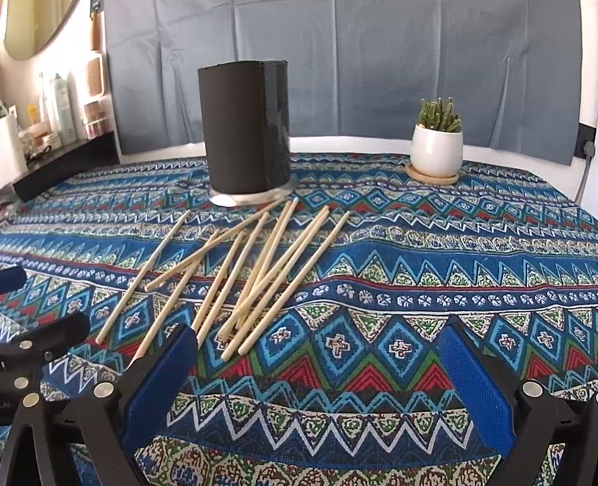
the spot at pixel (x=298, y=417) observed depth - 12.9 cm
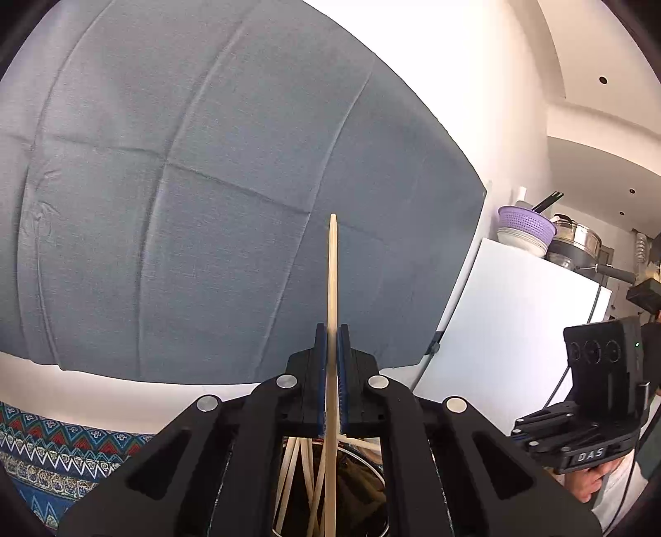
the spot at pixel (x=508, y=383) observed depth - 58.7 cm
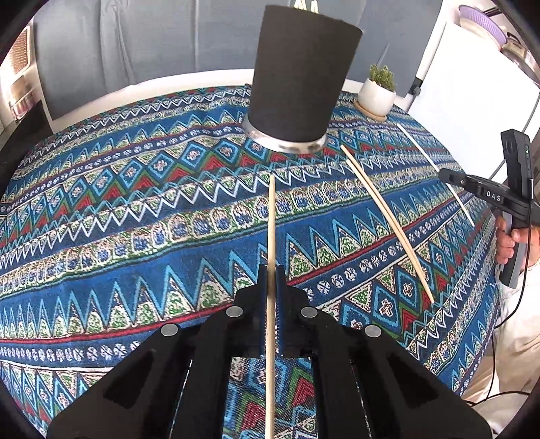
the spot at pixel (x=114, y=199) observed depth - 16.0 cm
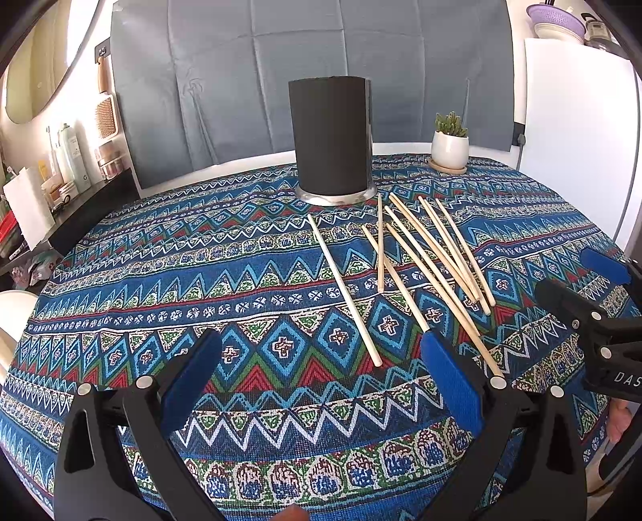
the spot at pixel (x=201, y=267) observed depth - 22.7 cm
